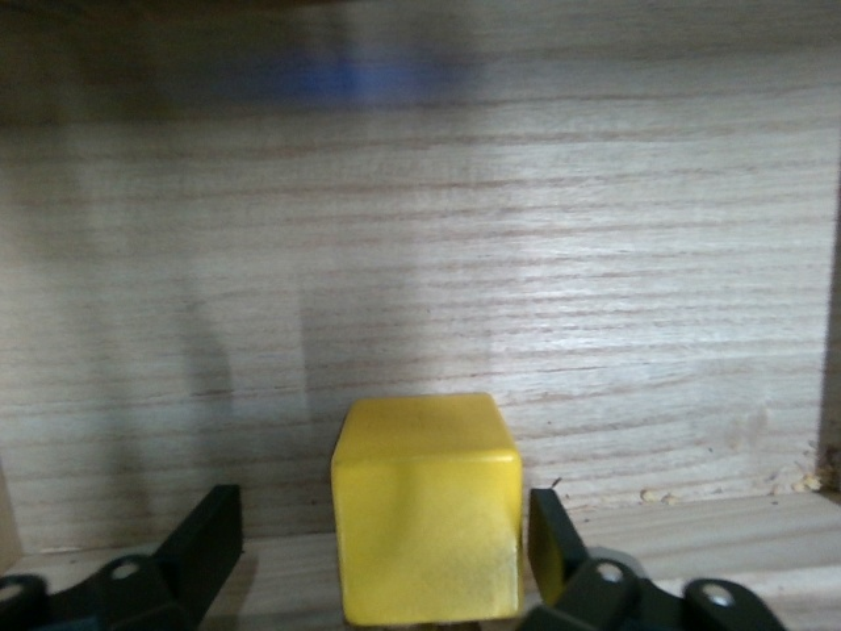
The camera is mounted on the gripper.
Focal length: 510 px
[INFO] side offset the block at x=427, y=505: right 1.2 cm
